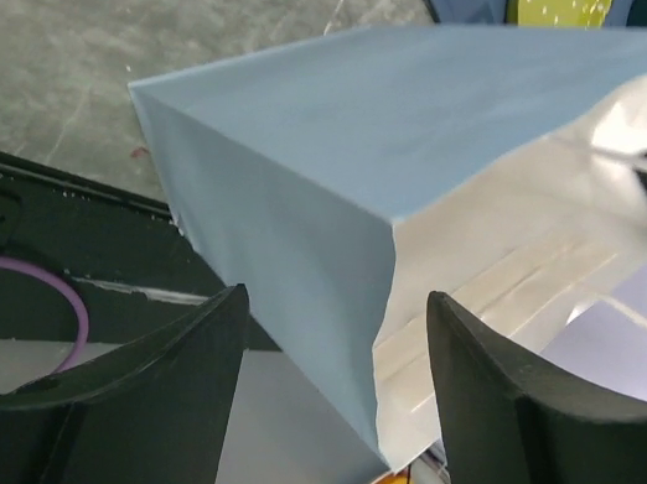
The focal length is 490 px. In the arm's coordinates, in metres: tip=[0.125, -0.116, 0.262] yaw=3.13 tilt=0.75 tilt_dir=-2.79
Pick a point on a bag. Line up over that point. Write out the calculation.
Bag: pixel (352, 172)
Spot straight below the gripper: (85, 81)
Offset right in the image ≈ 0.023 m
Offset up in the image ≈ 0.026 m (as if seen from straight overhead; perspective puts the point's pixel below the landing spot)
Image right, in the arm's axes = (cos(yaw), sin(yaw)) = (cos(3.13), sin(3.13)) = (-1.000, 0.012)
Image up, in the arm's axes = (-sin(yaw), cos(yaw)) = (-0.012, -1.000)
Move = offset right × image right + offset up × image up = 0.023 × (-1.000, 0.012) + 0.026 × (-0.012, -1.000) = (-0.023, -0.026) m
Target = tip + move = (0.125, -0.116) + (-0.023, -0.026) = (0.102, -0.142) m
Length of the move = √((-0.023)² + (-0.026)²) = 0.035 m
Lined up before the move (within 0.02 m)? 0.035 ≥ 0.02, so no
